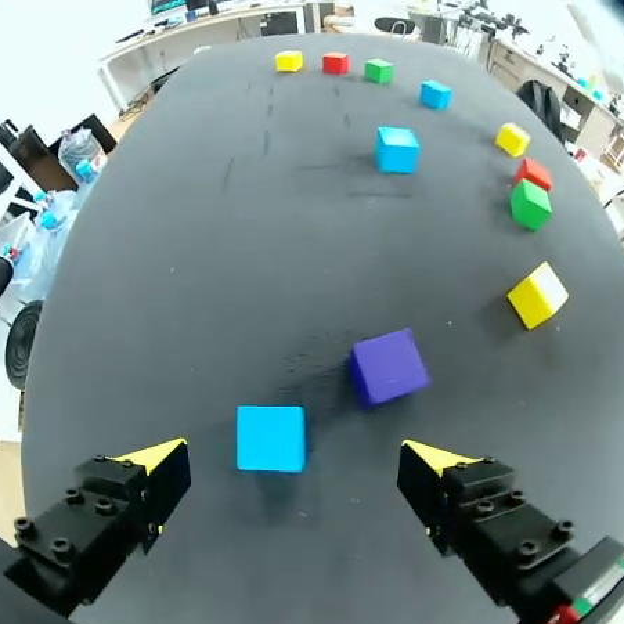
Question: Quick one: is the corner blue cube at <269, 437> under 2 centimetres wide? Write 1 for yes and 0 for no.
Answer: 0

